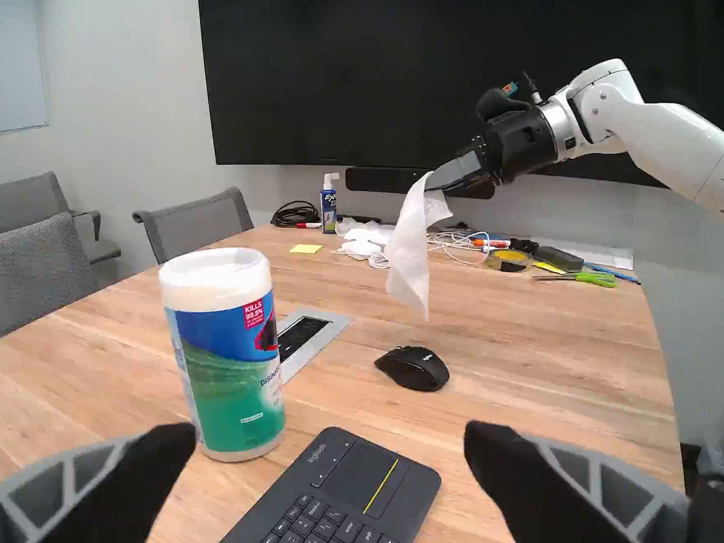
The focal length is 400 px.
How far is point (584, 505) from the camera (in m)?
0.066
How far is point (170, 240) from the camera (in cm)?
115.5
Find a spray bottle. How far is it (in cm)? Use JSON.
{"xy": [330, 204], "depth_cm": 128.4}
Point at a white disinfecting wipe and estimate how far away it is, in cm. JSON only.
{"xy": [411, 252], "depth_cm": 49.0}
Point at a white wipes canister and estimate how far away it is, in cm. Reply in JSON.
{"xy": [227, 355], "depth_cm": 37.3}
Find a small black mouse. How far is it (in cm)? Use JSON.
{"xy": [413, 366], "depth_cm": 53.6}
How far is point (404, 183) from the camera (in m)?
1.209
